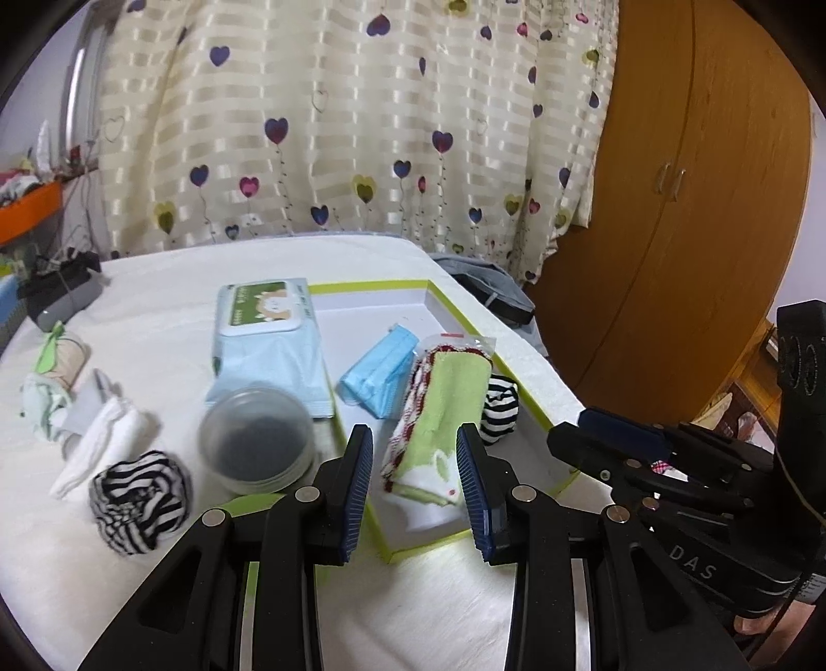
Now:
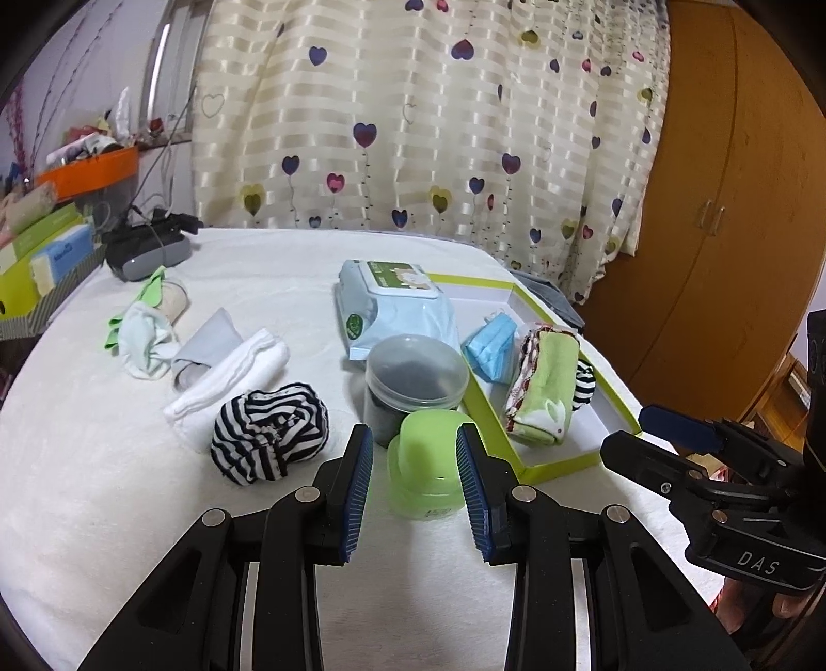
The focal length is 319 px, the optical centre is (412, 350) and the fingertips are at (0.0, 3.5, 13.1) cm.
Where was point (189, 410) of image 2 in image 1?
[67, 488]
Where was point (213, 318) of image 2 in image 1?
[86, 384]
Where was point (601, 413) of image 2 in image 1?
[533, 439]
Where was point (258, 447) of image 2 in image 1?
[123, 524]
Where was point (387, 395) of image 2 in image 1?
[217, 472]
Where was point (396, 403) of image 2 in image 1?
[227, 481]
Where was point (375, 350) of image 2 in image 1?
[211, 413]
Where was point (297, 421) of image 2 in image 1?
[155, 493]
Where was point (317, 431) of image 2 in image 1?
[176, 502]
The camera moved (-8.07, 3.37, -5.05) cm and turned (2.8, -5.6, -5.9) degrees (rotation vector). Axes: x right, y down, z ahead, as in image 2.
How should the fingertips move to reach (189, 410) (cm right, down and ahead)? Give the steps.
In image 1: (67, 488)
Lens distortion: too large to triangulate
Depth: about 16.2 cm
Right of the camera: about -14.0 cm
Down from the camera: about 3.7 cm
From the fingertips = (right, down, depth) - fingertips = (-14.0, 3.7, 16.2) - (0.0, 3.5, 13.1) = (-14.0, 0.2, 3.1) cm
Would the fingertips close on that exact spot? no
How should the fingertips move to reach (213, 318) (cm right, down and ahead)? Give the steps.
In image 1: (86, 384)
Lens distortion: too large to triangulate
Depth: about 22.4 cm
Right of the camera: about -16.3 cm
Down from the camera: about -2.7 cm
From the fingertips = (right, down, depth) - fingertips = (-16.3, -2.7, 22.4) - (0.0, 3.5, 13.1) = (-16.3, -6.2, 9.3) cm
Would the fingertips close on that exact spot? no
